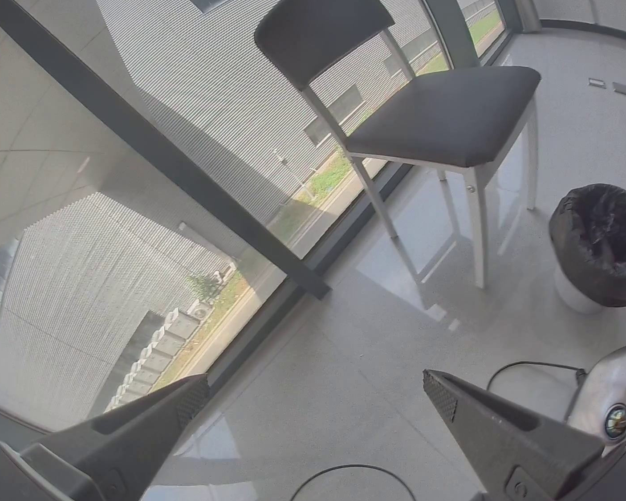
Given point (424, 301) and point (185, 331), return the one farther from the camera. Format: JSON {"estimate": "point (185, 331)"}
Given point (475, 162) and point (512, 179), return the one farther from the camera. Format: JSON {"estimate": "point (512, 179)"}
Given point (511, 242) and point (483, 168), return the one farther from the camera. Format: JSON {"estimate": "point (511, 242)"}
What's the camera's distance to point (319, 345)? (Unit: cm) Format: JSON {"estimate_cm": 73.4}
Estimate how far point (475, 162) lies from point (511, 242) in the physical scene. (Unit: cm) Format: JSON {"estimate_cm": 46.4}
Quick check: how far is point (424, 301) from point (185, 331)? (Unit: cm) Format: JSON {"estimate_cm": 82.9}
